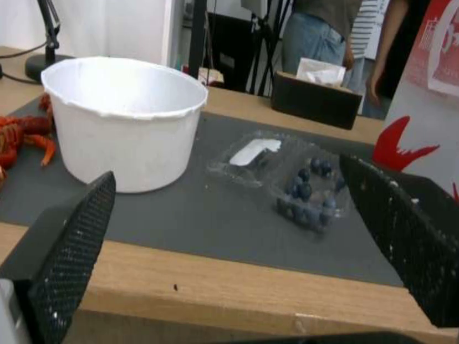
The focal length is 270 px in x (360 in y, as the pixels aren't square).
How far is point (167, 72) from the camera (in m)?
0.482
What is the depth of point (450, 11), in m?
0.408
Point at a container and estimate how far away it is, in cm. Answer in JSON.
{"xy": [126, 114], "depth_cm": 28.7}
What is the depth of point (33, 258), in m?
0.068
